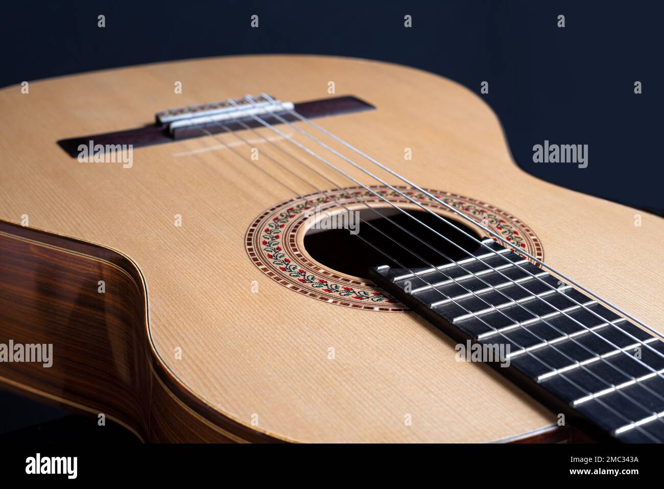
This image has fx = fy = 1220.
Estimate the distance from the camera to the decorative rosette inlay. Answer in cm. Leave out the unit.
50.7
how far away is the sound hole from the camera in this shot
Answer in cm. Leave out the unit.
59.7
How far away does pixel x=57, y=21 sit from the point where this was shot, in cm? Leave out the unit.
85.2
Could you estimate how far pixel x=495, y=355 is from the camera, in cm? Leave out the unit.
46.1
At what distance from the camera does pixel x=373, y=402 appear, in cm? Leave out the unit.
44.8
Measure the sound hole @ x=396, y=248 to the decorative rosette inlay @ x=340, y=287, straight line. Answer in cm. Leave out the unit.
9.5
